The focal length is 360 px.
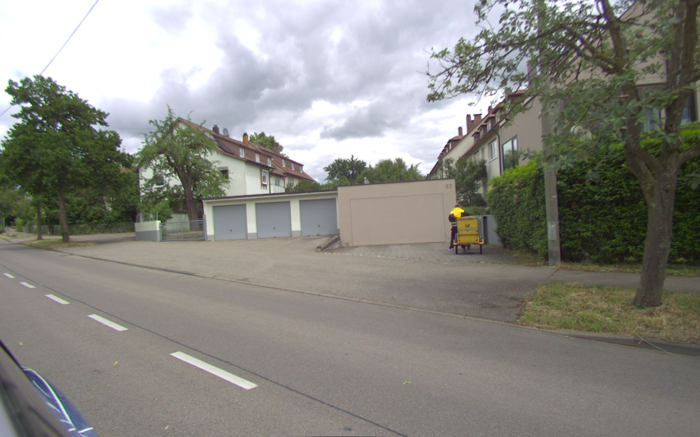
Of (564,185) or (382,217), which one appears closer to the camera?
(564,185)

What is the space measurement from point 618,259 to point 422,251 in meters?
6.71

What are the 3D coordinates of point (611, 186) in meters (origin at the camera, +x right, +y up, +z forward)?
(6.03, 0.67, 8.22)

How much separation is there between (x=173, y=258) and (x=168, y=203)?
1703 cm

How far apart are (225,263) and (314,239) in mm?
7649

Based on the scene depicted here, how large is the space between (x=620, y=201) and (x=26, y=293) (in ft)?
45.7

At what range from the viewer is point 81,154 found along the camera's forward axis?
22018 mm

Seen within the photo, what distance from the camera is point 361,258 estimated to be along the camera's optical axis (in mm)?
11920

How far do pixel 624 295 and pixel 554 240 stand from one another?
3233 millimetres

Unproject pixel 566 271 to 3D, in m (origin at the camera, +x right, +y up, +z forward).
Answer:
(4.93, -1.17, 8.10)

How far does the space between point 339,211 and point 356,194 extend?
1.24m

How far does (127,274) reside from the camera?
1174 cm

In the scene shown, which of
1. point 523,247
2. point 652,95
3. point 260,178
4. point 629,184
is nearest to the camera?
point 652,95

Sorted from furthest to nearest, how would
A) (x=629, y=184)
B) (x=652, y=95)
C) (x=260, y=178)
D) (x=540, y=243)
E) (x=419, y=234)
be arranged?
(x=260, y=178) > (x=419, y=234) > (x=540, y=243) > (x=629, y=184) > (x=652, y=95)

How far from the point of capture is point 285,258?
13301mm

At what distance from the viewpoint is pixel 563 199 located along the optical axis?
8.98 m

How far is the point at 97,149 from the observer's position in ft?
75.8

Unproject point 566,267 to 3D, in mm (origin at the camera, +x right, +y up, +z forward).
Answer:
(5149, -1142, 8449)

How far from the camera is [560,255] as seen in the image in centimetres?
866

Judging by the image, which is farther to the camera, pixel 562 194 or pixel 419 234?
pixel 419 234

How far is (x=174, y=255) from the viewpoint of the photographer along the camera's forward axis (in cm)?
1610

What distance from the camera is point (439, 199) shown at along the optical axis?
18.4 metres

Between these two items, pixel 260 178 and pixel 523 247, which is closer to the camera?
pixel 523 247
